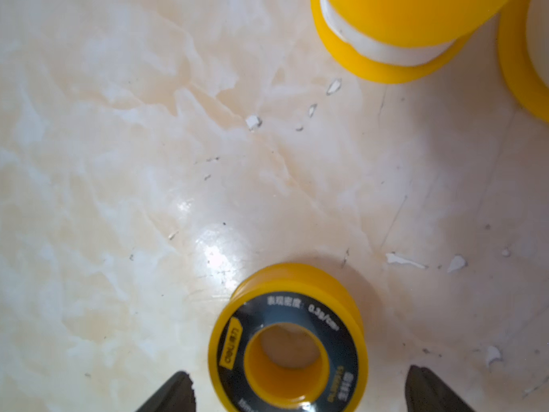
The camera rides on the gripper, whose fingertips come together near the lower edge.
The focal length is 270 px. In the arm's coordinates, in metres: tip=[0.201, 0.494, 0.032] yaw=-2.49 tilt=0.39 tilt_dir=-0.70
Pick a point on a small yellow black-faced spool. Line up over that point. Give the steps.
Small yellow black-faced spool: at (290, 404)
Spot straight below the gripper: (304, 387)
Error right in the image ≈ -0.004 m
Error up in the image ≈ -0.004 m
Image right, in the arm's axes = (cos(yaw), sin(yaw)) = (cos(-2.49), sin(-2.49)) = (-0.795, -0.606)
Image up, in the arm's axes = (-sin(yaw), cos(yaw)) = (0.606, -0.795)
Move = error right * image right + error up * image up = -0.004 * (-0.795, -0.606) + (-0.004) * (0.606, -0.795) = (0.001, 0.006) m
New position = tip + move = (0.201, 0.494) + (0.001, 0.006) = (0.202, 0.500) m
Distance to move = sqrt(0.001^2 + 0.006^2) = 0.006 m
Lined up already (within 0.02 m)? 0.006 < 0.02, so yes
